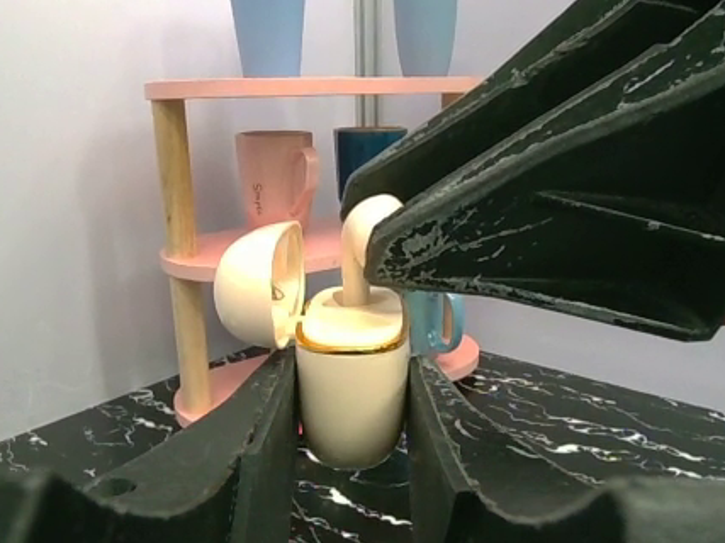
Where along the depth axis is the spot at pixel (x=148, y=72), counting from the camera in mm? 752 millimetres
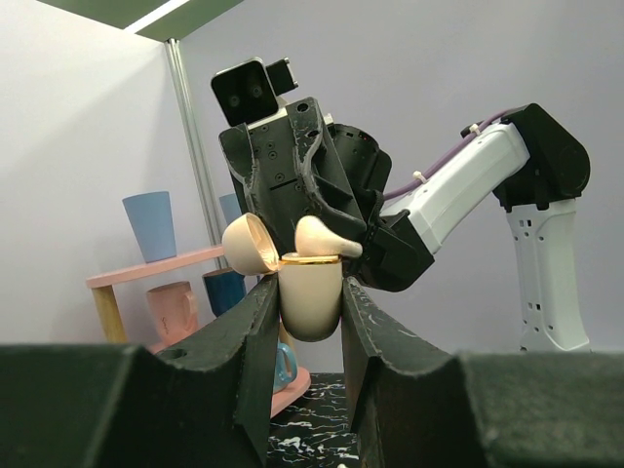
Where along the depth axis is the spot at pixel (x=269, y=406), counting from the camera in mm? 111 millimetres
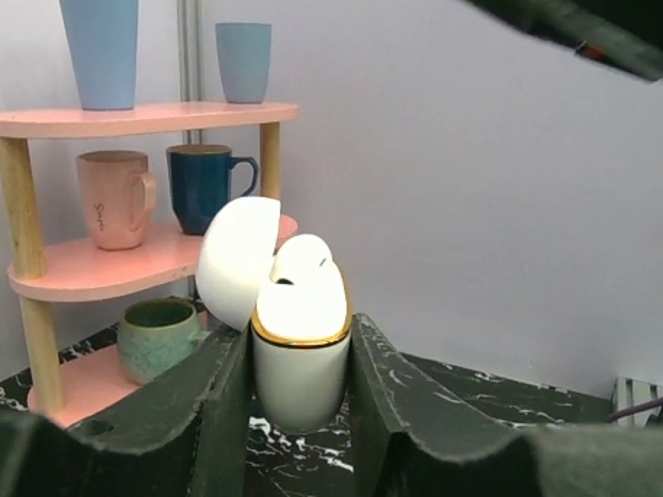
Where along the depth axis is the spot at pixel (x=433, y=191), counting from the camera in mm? 859 millimetres
